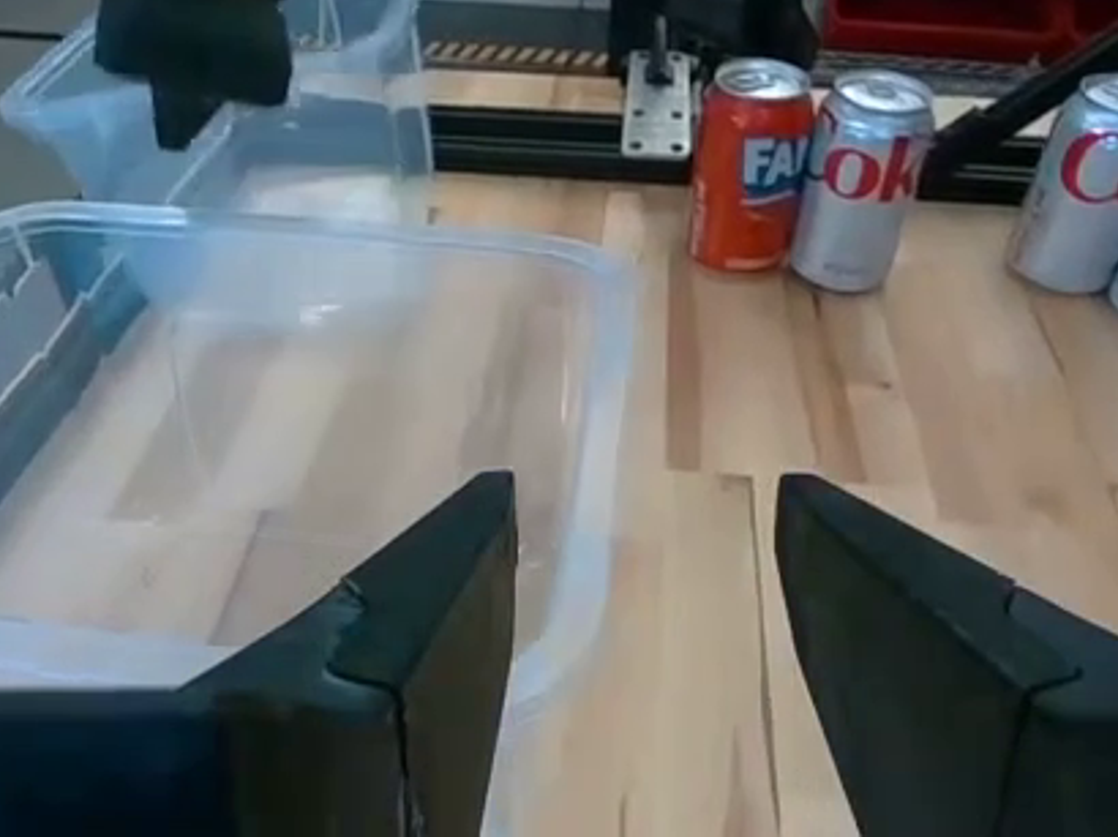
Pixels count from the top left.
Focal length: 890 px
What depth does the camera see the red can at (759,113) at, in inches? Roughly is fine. Roughly 19 inches
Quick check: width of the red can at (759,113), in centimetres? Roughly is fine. Roughly 6 centimetres
